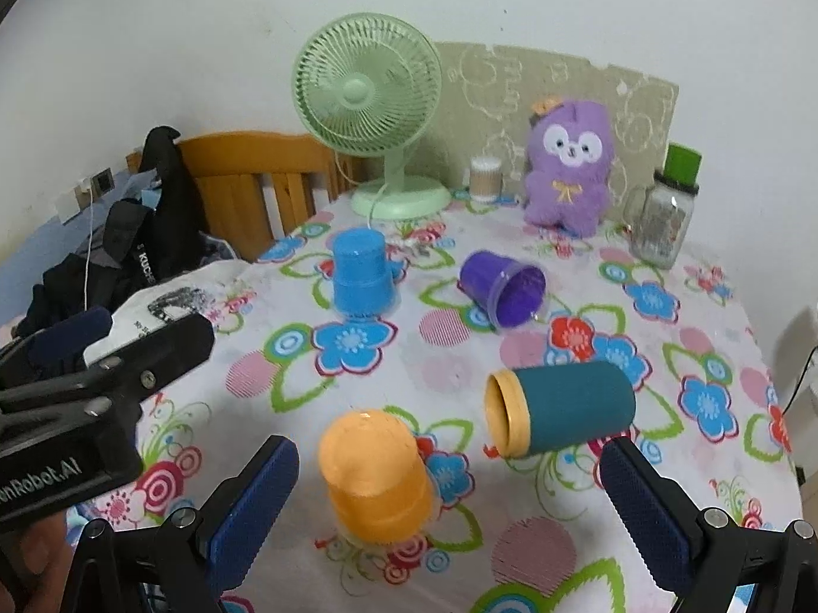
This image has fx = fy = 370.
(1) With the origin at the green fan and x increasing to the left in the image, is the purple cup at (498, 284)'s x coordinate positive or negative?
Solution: Negative.
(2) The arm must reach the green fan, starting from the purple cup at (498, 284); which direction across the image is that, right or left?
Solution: Left.
